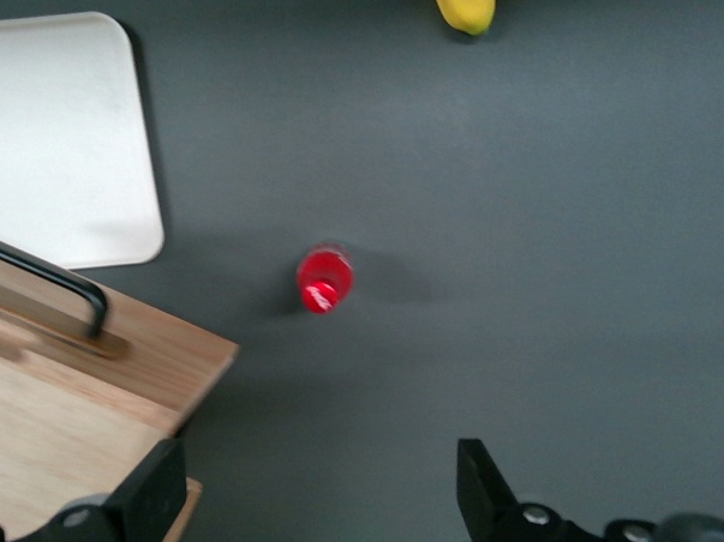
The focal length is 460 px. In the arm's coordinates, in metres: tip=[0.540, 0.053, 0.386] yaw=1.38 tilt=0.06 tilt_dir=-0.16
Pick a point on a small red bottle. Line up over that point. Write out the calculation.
Small red bottle: at (323, 279)
Where the gripper would land: (335, 289)
Gap right in the image ≈ -0.011 m
Gap up in the image ≈ 0.008 m
Image right, in the arm's axes = (cos(yaw), sin(yaw)) = (cos(1.38), sin(1.38)) = (0.190, 0.982)
Image up, in the arm's axes = (-sin(yaw), cos(yaw)) = (-0.982, 0.190)
Move = gap right · image right + gap up · image up = -0.011 · (0.190, 0.982) + 0.008 · (-0.982, 0.190) = (-0.010, -0.009) m
New position = tip + move = (0.540, 0.053) + (-0.010, -0.009) = (0.530, 0.044) m
Length of the move = √((-0.010)² + (-0.009)²) = 0.013 m
Lined up to begin with (within 0.02 m)? 0.013 < 0.02, so yes
